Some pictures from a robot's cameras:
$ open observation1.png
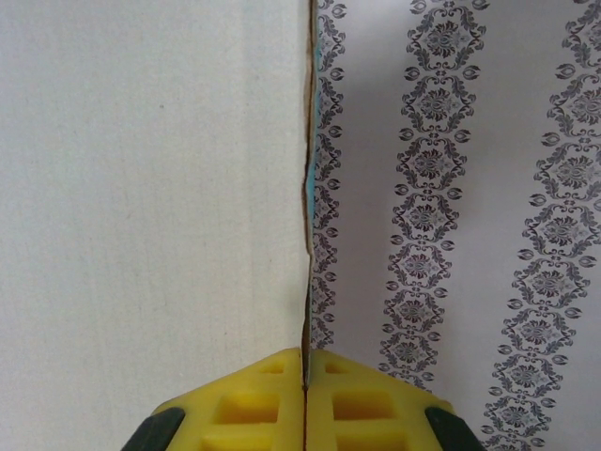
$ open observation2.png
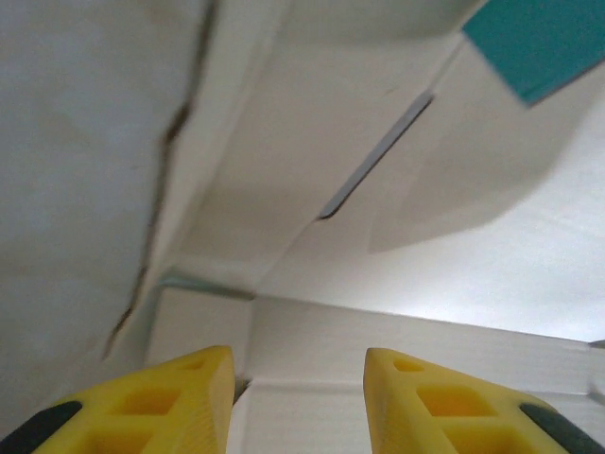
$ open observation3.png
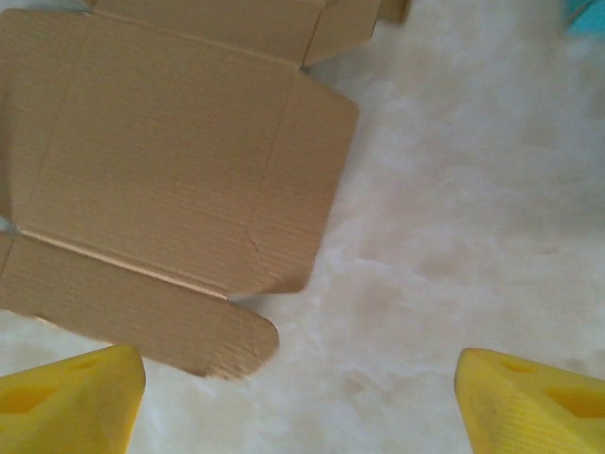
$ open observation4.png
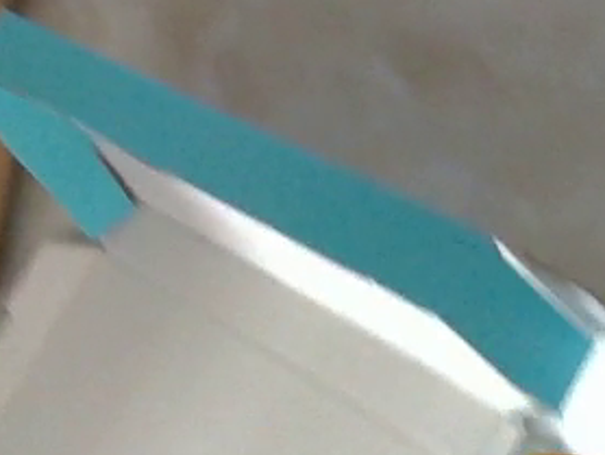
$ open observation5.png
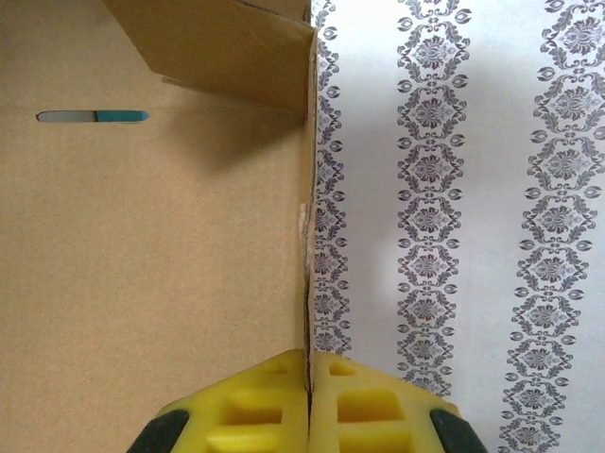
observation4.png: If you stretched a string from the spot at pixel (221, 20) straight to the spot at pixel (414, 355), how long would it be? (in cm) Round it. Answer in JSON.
{"answer_cm": 19}
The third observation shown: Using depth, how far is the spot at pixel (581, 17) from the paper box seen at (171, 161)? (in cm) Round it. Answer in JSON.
{"answer_cm": 27}
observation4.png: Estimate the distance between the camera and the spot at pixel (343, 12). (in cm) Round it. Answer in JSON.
{"answer_cm": 39}
